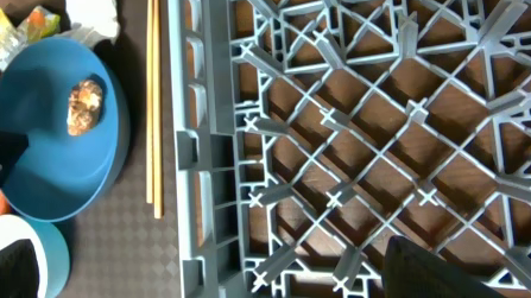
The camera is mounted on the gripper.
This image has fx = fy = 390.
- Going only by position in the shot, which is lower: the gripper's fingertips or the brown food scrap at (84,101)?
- The gripper's fingertips
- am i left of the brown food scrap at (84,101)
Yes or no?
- No
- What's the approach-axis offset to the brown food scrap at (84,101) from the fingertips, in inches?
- Approximately 13.1 in
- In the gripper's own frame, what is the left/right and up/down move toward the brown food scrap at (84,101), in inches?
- 5.8 in to the left; 3.1 in down
